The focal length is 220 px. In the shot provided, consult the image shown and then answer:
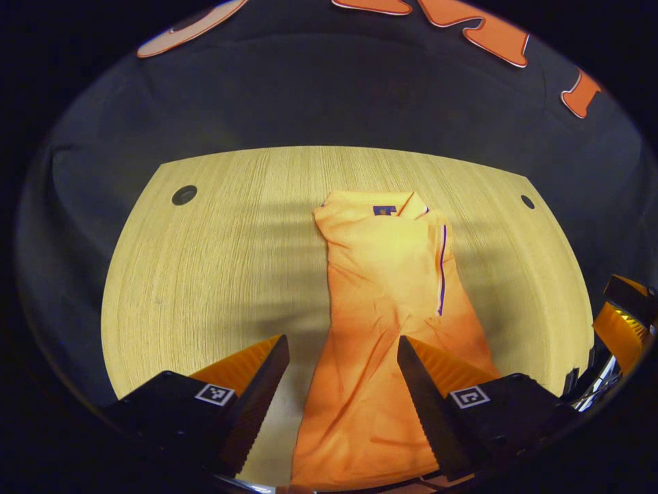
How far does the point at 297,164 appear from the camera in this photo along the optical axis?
16.80 inches

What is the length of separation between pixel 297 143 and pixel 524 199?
24.63 inches

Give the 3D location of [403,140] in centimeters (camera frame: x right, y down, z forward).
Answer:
(15.9, -26.8, 41.3)

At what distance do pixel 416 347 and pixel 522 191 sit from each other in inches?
25.85

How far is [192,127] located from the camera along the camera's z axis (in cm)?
32.9

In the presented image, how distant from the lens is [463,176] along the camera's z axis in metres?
0.435

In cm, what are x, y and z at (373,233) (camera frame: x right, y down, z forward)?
(6.6, -2.3, 32.3)

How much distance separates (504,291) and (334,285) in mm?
297

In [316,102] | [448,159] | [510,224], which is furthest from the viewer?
[448,159]

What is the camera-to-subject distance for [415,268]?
0.962 ft

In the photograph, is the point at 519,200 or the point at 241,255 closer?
the point at 241,255

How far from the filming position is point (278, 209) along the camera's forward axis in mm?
360

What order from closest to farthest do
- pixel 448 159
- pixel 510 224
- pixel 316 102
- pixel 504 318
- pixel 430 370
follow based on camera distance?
pixel 430 370 < pixel 504 318 < pixel 316 102 < pixel 510 224 < pixel 448 159

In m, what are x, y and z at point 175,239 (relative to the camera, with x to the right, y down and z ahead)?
(-0.271, -0.016, 0.319)

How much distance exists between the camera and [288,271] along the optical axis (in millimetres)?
303

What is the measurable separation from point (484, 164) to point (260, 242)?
61.3cm

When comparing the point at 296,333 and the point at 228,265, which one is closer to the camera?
the point at 296,333

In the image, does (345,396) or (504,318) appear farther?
(504,318)

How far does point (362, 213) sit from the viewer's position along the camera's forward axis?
0.349 meters

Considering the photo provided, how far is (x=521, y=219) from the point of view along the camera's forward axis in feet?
1.239

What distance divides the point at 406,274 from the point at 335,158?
0.315 metres

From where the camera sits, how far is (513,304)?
0.880 ft

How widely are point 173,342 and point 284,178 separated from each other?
1.243 feet
